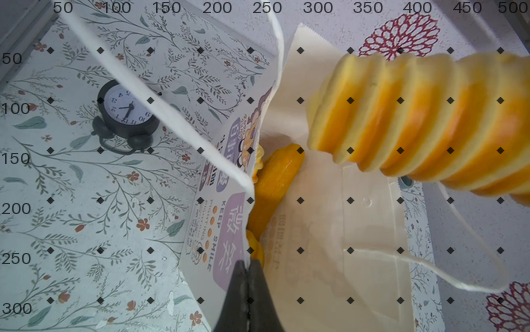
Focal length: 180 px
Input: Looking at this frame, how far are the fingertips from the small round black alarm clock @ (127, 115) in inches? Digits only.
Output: 12.3
